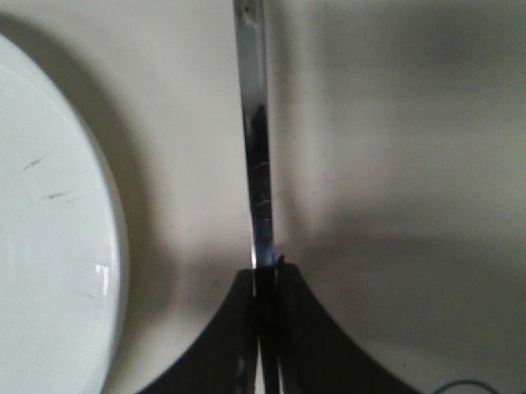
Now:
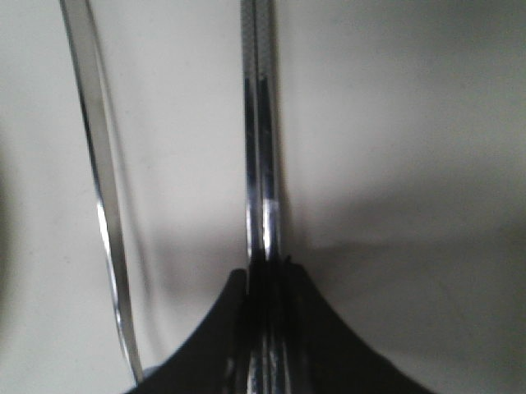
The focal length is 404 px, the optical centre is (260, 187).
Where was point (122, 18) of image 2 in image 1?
[298, 47]
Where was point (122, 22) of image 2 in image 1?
[298, 51]
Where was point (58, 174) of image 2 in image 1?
[217, 197]
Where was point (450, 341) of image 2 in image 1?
out of view
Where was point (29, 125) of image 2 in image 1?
[190, 148]
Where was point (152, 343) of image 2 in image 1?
hidden
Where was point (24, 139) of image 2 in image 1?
[182, 162]
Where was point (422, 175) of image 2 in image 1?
out of view
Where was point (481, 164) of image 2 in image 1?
out of view
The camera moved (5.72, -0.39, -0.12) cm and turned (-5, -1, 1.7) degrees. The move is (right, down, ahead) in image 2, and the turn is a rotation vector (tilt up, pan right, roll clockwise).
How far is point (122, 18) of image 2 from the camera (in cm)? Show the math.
In image 1: (298, 47)
Lens distortion: small
With the camera's turn undone = (298, 47) rotated by (5, 1, -1.7) degrees = (302, 5)
Parallax in x = 302 - 122 = 180 px
Pixels from centre = 302 - 260 = 42 px
Depth = (focal length × move right - pixels from centre × move ahead) / parallax = (404 × 5.72 - 42 × (-0.12)) / 180 = (2310.88 - (-5.04)) / 180 = 2315.92 / 180 = 12.9 cm
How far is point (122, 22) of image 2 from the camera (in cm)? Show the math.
In image 1: (298, 51)
Lens distortion: small
With the camera's turn undone = (298, 51) rotated by (5, 1, -1.7) degrees = (302, 9)
Parallax in x = 302 - 122 = 180 px
Pixels from centre = 302 - 260 = 42 px
Depth = (focal length × move right - pixels from centre × move ahead) / parallax = (404 × 5.72 - 42 × (-0.12)) / 180 = (2310.88 - (-5.04)) / 180 = 2315.92 / 180 = 12.9 cm
